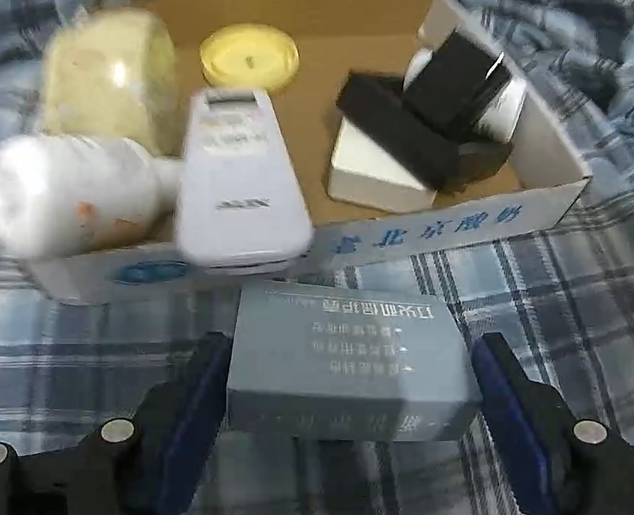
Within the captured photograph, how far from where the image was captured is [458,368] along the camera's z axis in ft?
0.352

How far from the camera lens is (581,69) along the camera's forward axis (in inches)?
10.33

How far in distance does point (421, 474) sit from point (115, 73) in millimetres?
187

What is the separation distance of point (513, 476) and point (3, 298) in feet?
0.651

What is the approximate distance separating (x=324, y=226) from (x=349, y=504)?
0.097m

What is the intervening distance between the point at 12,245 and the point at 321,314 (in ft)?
0.318

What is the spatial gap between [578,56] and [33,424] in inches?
14.71

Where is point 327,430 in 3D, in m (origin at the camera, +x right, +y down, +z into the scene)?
(0.002, 0.041, 0.103)

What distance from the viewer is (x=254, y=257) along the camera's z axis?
0.127 metres

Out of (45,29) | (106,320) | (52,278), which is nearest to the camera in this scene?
(52,278)

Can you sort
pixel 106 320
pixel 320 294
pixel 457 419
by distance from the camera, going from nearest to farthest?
pixel 457 419
pixel 320 294
pixel 106 320

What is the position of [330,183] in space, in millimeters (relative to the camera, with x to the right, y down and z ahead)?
(6, -33, 205)

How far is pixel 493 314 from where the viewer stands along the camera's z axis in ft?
0.612

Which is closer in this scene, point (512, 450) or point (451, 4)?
point (512, 450)

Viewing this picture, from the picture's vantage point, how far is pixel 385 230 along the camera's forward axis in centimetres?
17.0

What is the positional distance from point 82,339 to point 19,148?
0.268 ft

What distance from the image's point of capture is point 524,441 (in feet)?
0.240

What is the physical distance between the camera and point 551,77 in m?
0.267

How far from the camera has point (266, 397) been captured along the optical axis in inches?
3.82

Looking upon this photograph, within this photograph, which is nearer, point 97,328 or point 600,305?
point 97,328

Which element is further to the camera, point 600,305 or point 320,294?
point 600,305

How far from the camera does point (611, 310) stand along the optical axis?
191 mm

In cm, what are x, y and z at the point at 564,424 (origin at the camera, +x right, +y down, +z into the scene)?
(4.5, 3.2, 7.3)
